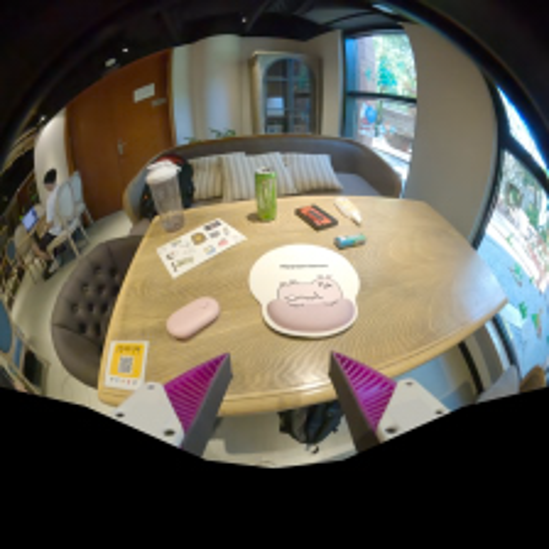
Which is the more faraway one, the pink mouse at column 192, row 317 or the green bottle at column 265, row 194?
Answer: The green bottle.
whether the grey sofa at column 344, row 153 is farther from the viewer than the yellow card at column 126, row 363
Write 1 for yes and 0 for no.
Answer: 1
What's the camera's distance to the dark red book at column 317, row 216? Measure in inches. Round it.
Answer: 24 inches.
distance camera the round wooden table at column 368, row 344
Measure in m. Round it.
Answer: 0.32 meters.
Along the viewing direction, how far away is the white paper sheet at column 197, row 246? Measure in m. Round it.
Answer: 0.53 meters.
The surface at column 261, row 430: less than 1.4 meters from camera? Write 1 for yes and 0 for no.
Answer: 1
